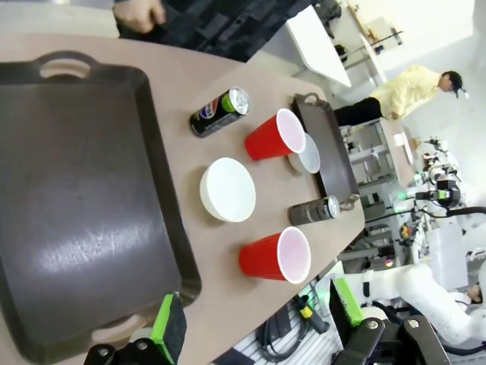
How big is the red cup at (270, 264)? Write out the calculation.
True span ≈ 12.4 cm
Opposite edges: (247, 275), (309, 248)
Span in pixels = √((309 − 247)² + (275 − 248)²) = 68 px
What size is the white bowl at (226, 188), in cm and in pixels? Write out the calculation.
True span ≈ 11.1 cm
Opposite edges: (227, 157), (227, 221)
Span in pixels = 221 − 157 = 64 px
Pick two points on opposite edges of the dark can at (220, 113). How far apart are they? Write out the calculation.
True span ≈ 4.6 cm
Opposite edges: (212, 101), (227, 124)
Span in pixels = √((227 − 212)² + (124 − 101)²) = 27 px
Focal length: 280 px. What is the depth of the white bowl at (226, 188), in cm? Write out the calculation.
Distance from the camera = focal length × true span / span in pixels = 280 × 11.1 / 64 = 48.6 cm
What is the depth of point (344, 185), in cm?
94.3
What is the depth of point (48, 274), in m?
0.264
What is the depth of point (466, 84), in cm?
300.5
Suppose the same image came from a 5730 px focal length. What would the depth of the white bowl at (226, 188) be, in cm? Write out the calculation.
Distance from the camera = focal length × true span / span in pixels = 5730 × 11.1 / 64 = 993.8 cm
